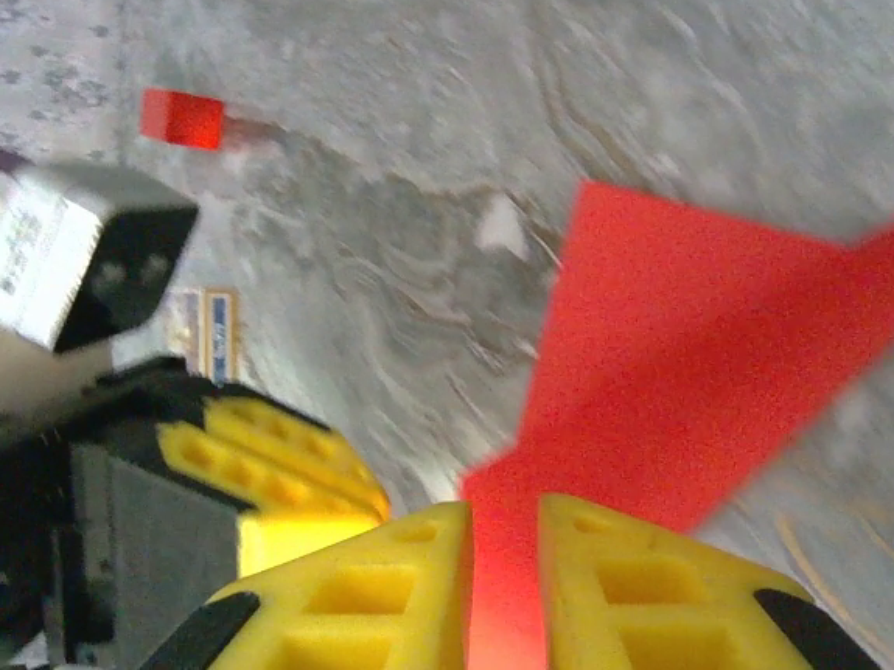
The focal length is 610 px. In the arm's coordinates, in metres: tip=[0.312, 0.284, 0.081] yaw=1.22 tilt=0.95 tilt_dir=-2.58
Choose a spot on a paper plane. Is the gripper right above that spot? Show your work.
Paper plane: at (700, 344)
Going straight down, the gripper lands at: (707, 470)
Error right in the image ~ 0.000 m
Error up in the image ~ 0.027 m
Image right, in the arm's axes = (cos(yaw), sin(yaw)) = (cos(1.22), sin(1.22)) = (0.344, 0.939)
Image up, in the arm's axes = (-sin(yaw), cos(yaw)) = (-0.939, 0.344)
Move = error right * image right + error up * image up = 0.000 * (0.344, 0.939) + 0.027 * (-0.939, 0.344) = (-0.025, 0.009) m
New position = tip + move = (0.312, 0.284) + (-0.025, 0.009) = (0.287, 0.293) m
Length of the move = sqrt((-0.025)**2 + 0.009**2) = 0.027 m
Lined up (within 0.02 m)? 0.027 >= 0.02, so no
